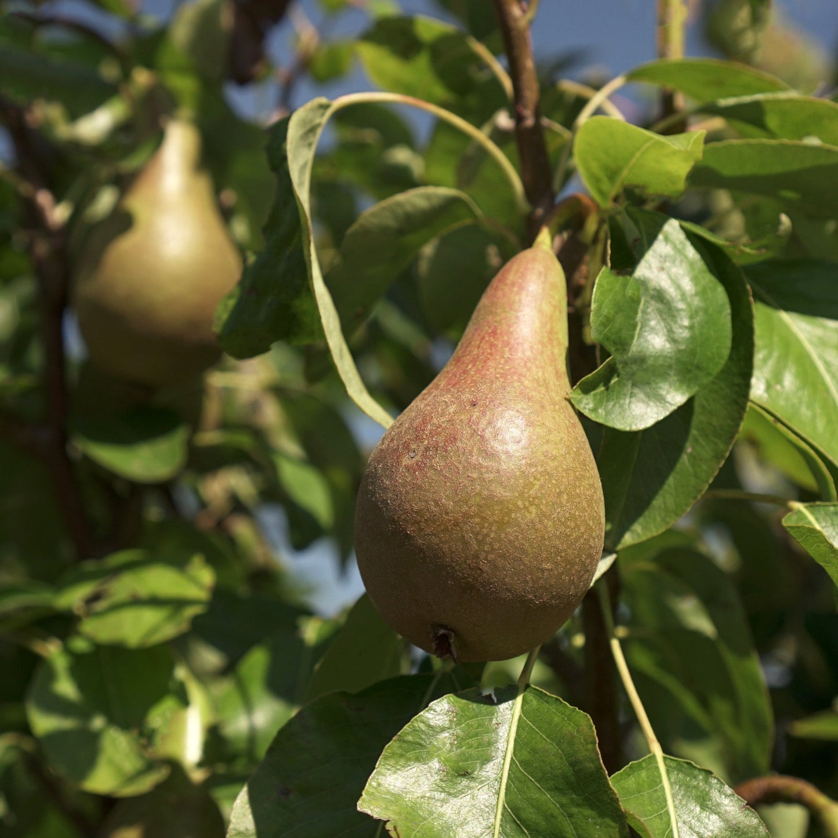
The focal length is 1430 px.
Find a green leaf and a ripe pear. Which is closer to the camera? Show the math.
Green leaf: pixel (325, 303), depth: about 39.7 cm
Ripe pear: pixel (486, 483), depth: about 34.9 cm
Depths: 34.9 < 39.7
Closer to the camera: ripe pear
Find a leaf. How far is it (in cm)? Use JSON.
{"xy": [683, 436], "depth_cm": 39.7}
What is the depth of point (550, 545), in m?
0.35
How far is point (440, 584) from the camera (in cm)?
34.8
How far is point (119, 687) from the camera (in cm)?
53.4
